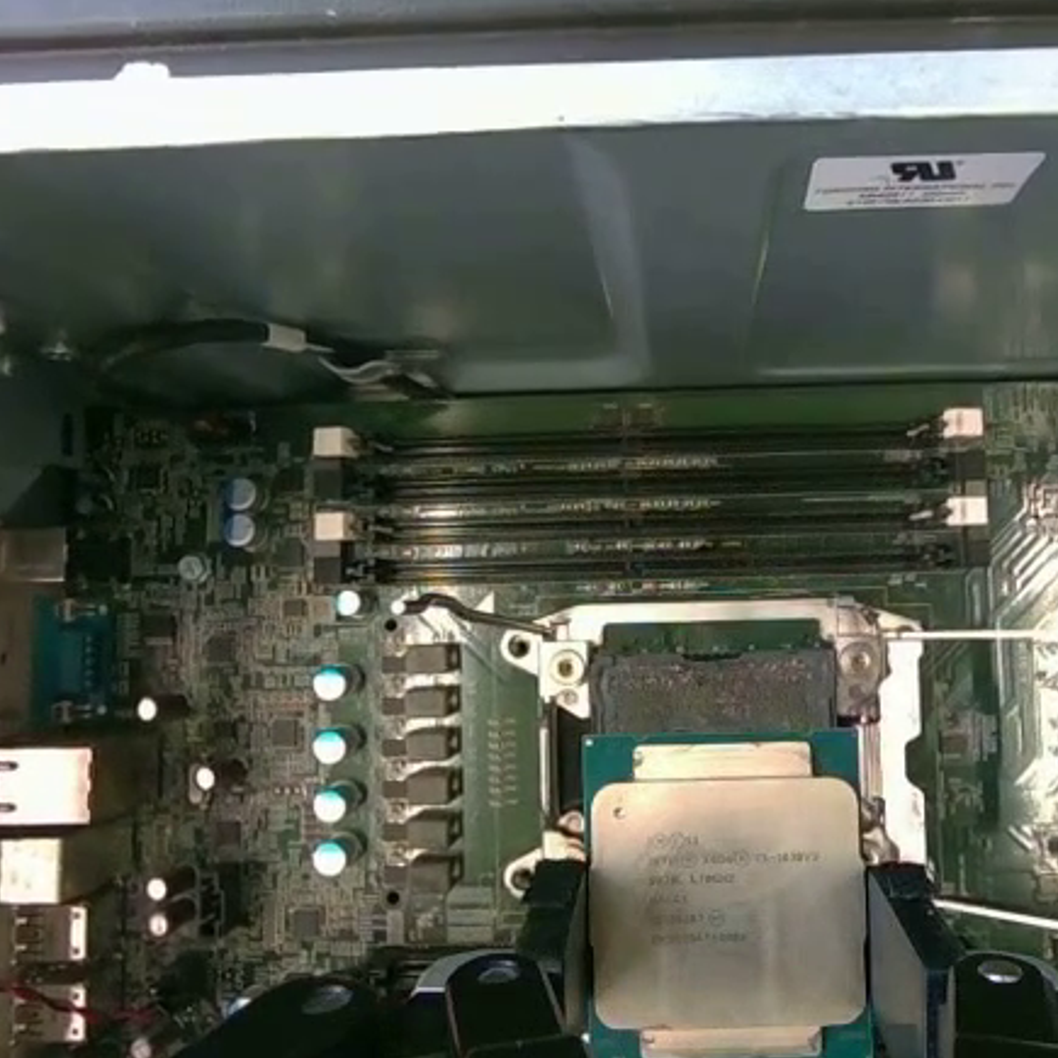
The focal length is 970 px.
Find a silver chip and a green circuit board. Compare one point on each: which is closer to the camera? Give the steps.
Silver chip: at (728, 884), depth ≈ 15.3 cm
Green circuit board: at (1025, 779), depth ≈ 23.2 cm
Compare the depths: 15.3 < 23.2
Closer: silver chip
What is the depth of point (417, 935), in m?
0.23
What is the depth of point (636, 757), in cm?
16.0
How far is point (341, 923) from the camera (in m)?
0.23
